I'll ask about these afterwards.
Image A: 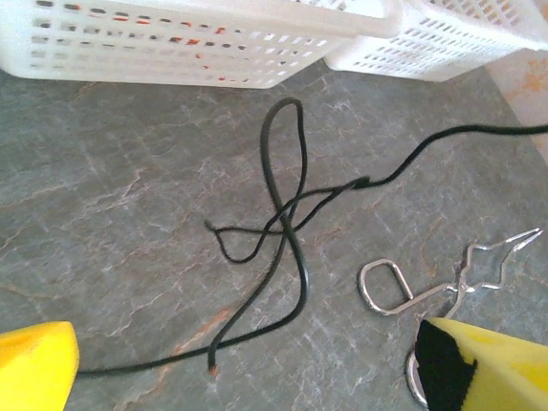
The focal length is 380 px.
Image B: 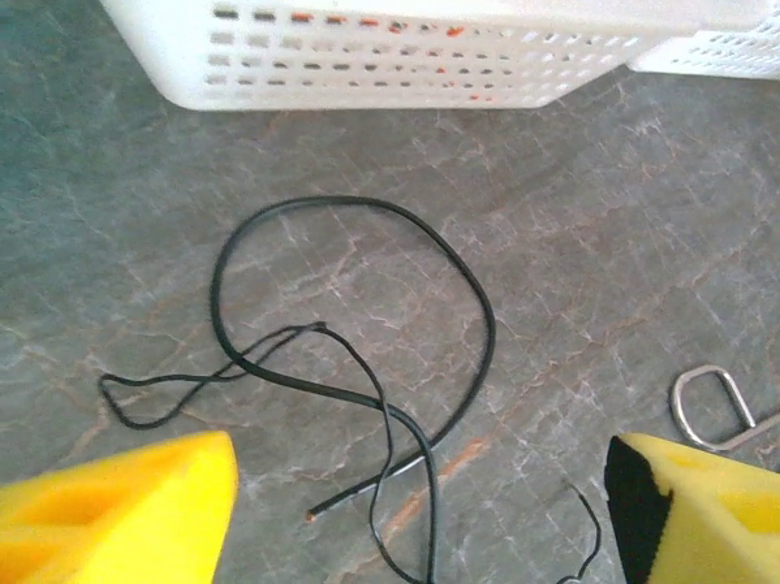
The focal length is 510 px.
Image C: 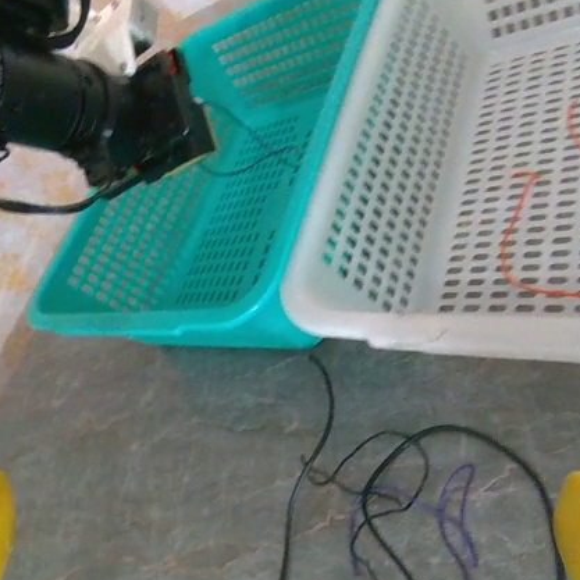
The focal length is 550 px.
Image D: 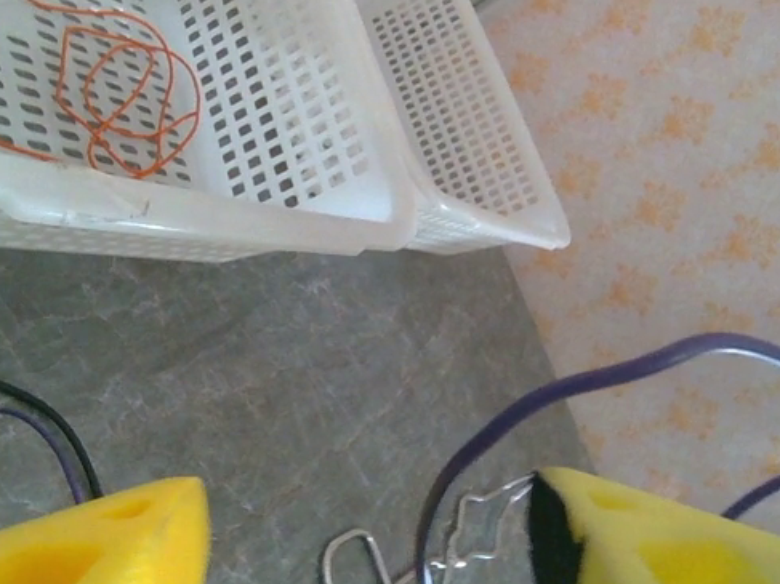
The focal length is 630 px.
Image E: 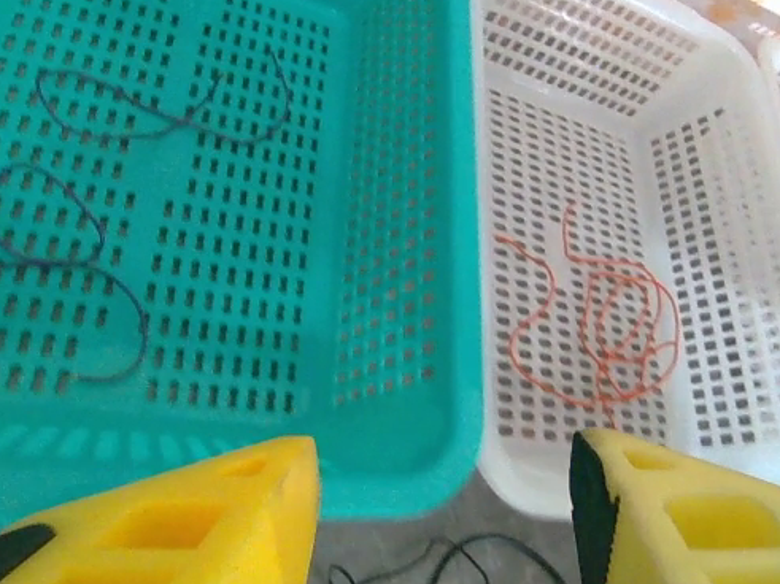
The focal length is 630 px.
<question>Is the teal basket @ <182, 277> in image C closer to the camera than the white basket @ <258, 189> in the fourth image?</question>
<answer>No</answer>
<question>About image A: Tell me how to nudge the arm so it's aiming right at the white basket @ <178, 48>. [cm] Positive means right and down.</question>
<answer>[-3.7, -5.8]</answer>
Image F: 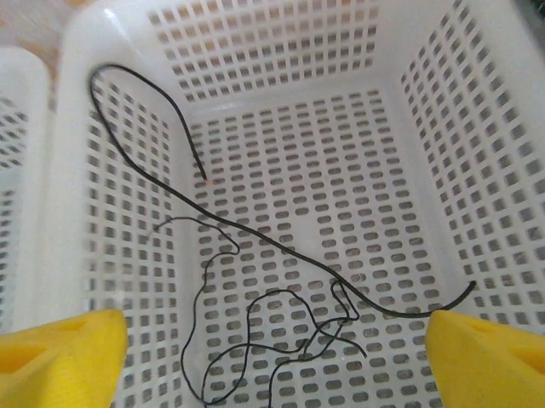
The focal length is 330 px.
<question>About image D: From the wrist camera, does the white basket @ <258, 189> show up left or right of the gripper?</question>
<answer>left</answer>
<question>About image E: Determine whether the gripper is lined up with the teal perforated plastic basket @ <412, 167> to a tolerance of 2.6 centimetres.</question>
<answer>No</answer>
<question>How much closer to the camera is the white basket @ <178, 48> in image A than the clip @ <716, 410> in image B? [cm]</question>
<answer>4.6</answer>
